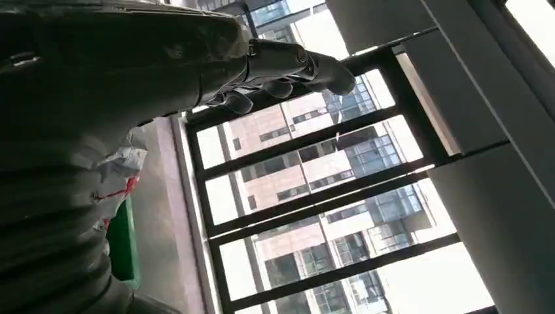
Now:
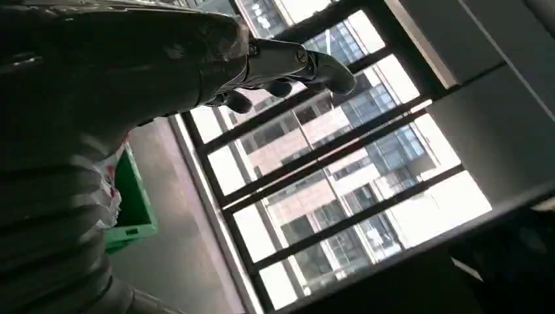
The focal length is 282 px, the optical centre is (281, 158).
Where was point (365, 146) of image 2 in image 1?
[365, 199]
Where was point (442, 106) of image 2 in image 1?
[444, 174]
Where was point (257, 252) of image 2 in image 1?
[236, 292]
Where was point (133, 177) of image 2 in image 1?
[126, 227]
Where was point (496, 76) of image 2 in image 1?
[499, 153]
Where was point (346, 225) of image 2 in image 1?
[334, 278]
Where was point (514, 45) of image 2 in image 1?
[518, 126]
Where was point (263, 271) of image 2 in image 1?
[239, 311]
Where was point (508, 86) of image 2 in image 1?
[510, 164]
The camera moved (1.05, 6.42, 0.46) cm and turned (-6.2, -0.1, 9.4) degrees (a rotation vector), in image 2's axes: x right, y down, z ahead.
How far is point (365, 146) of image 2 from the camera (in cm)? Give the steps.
Same point in image 1: (365, 199)
Lens distortion: small
With the camera's turn undone = (365, 199) rotated by (6.2, 0.1, -9.4) degrees = (368, 154)
Disparity in y = 154 - 146 = 8 px, too small to triangulate
Depth ≈ 224.4 cm
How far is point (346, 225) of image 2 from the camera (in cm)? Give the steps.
Same point in image 1: (334, 278)
Lens distortion: small
With the camera's turn undone = (334, 278) rotated by (6.2, 0.1, -9.4) degrees = (348, 234)
Disparity in y = 234 - 225 = 9 px, too small to triangulate
Depth ≈ 223.0 cm
